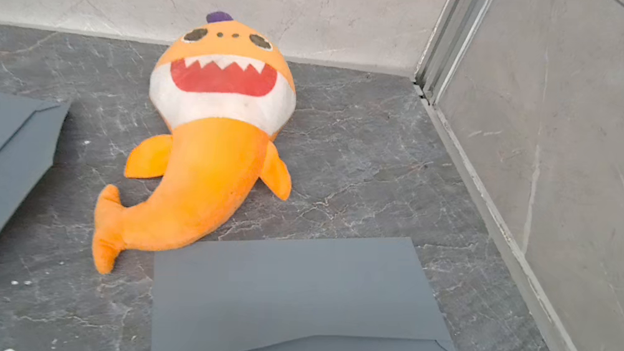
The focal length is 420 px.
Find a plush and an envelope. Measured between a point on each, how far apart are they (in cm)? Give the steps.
Plush: at (223, 90), depth ~ 31.7 cm
Envelope: at (298, 331), depth ~ 29.9 cm
Offset in the image plane ~ 17.6 cm
Depth offset = 31.7 - 29.9 = 1.8 cm
Straight-line distance = sqrt(offset in the image plane**2 + depth offset**2) = sqrt(17.6**2 + 1.8**2) = 17.7 cm
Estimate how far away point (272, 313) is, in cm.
30.2
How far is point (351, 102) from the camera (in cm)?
50.0
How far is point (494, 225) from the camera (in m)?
0.497
